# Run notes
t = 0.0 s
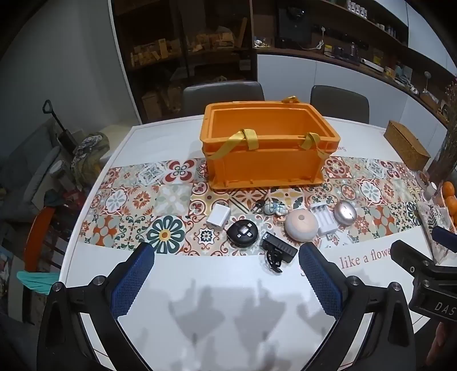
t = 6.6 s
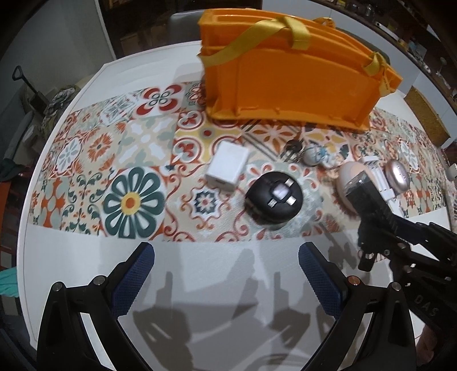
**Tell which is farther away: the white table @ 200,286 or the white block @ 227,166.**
white block

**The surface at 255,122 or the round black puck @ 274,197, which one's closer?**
round black puck @ 274,197

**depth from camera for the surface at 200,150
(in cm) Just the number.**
21.9

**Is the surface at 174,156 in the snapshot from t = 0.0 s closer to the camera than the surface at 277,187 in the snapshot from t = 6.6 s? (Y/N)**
N

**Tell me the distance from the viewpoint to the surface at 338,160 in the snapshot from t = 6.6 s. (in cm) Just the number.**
20.0

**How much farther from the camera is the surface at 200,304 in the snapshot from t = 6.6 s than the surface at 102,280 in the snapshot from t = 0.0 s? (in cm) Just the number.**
8.6

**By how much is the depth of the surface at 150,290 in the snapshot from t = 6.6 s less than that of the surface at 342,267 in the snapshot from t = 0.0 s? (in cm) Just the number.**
12.5

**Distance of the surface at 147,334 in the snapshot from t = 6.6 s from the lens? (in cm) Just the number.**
13.1

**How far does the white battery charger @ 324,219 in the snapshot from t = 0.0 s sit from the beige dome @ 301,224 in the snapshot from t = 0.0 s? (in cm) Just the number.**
7.9

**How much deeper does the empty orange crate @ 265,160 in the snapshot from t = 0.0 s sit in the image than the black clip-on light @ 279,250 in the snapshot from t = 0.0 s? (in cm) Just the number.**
6.3

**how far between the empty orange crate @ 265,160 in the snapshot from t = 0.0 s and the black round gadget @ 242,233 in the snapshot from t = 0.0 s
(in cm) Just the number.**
15.9

